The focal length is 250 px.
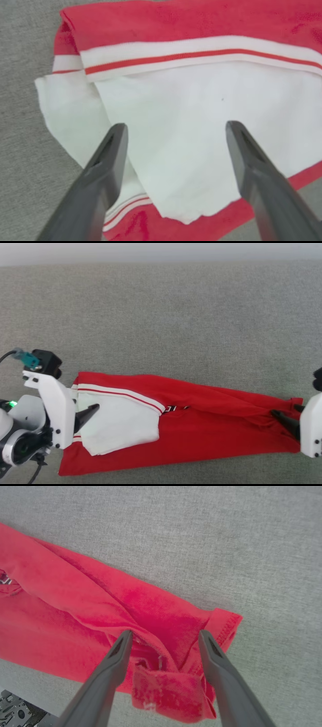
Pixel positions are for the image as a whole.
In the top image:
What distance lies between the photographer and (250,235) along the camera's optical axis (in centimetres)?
21.5

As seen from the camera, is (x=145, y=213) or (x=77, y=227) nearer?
(x=77, y=227)

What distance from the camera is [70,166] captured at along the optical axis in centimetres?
17.0

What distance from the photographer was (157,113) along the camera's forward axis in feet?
0.513

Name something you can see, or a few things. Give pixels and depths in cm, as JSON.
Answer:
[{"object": "white sleeve", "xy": [211, 119], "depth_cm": 16.5}]

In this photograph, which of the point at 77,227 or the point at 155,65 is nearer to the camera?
the point at 77,227

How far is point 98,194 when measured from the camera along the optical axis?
7.8 cm

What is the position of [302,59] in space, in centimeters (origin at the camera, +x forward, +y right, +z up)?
(17.1, 10.1, 4.3)

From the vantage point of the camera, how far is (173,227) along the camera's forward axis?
0.182 metres

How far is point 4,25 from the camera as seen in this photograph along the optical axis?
0.151m

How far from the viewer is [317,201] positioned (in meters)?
0.230

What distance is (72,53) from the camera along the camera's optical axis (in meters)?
0.150

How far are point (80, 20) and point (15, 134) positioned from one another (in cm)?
7.9

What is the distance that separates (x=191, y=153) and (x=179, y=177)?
17 millimetres

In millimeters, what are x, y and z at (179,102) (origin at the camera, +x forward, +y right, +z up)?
(158, 12, 12)

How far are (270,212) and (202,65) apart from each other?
0.107 m

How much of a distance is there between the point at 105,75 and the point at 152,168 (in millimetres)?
64
